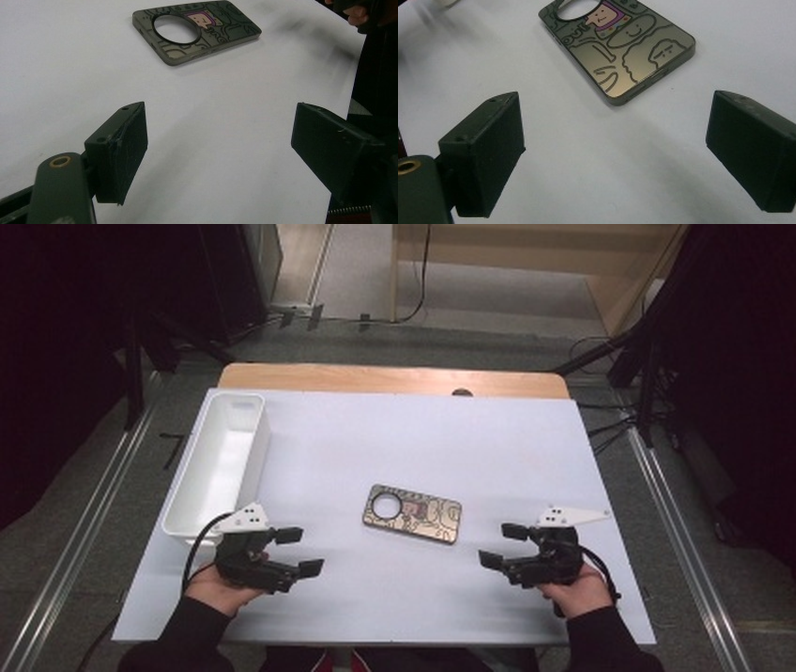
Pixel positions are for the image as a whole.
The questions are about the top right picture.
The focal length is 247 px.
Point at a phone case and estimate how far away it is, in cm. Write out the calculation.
Pixel: (619, 35)
Endpoints: (579, 64), (647, 7)
Span in the image = √((647 - 579)² + (64 - 7)²) = 89 px
True span ≈ 7.9 cm
Distance from the camera = focal length · true span / span in the image = 247 · 7.9 / 89 = 21.9 cm
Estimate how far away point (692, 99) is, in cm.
16.1
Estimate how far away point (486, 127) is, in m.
0.074
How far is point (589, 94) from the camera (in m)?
0.193
